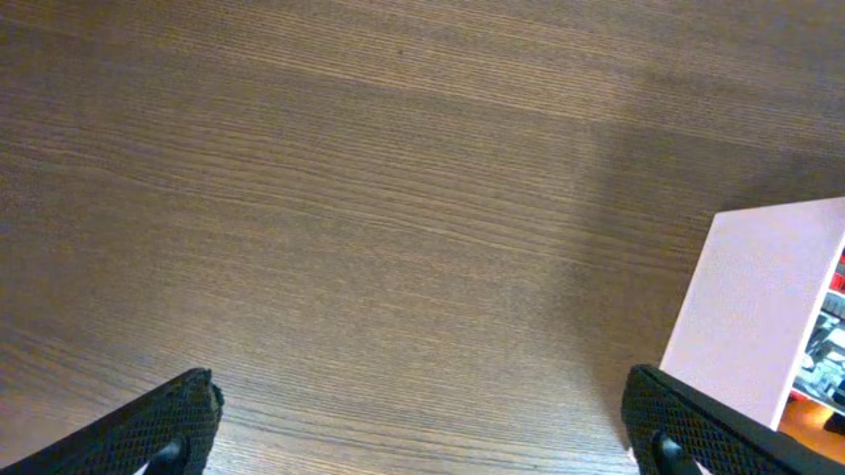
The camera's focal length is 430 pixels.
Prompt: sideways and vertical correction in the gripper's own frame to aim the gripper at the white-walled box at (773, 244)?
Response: right: 19.9 cm and down: 3.7 cm

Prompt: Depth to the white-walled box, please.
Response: about 24.1 cm

